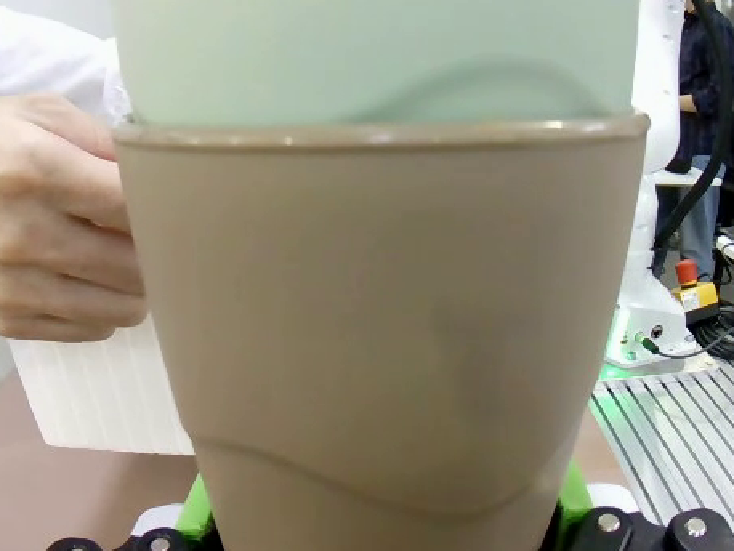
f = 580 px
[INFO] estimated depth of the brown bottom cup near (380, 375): 6.7cm
